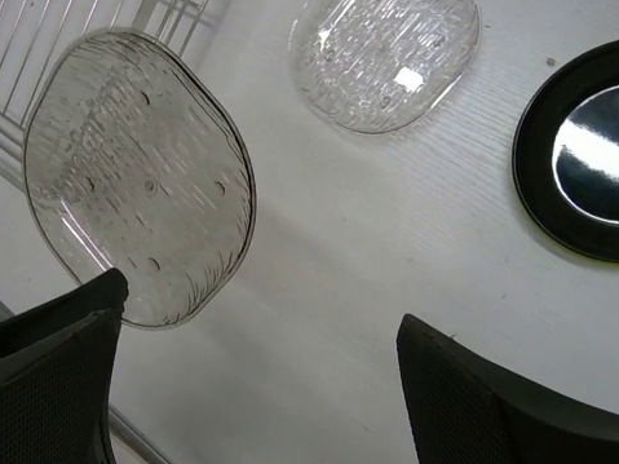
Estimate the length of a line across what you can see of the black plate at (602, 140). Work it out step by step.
Physical size ~ 14.3 cm
Edges: (601, 47), (601, 259)
Apparent size = 259 - 47 = 212 px
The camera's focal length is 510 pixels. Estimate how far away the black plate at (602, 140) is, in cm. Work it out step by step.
Depth = focal length * physical size / apparent size = 510 * 14.3 / 212 = 34.4 cm
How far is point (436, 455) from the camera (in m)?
0.111
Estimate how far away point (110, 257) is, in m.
0.295
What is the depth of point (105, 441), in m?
0.259
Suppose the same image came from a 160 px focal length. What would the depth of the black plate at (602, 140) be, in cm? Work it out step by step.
Depth = focal length * physical size / apparent size = 160 * 14.3 / 212 = 10.8 cm
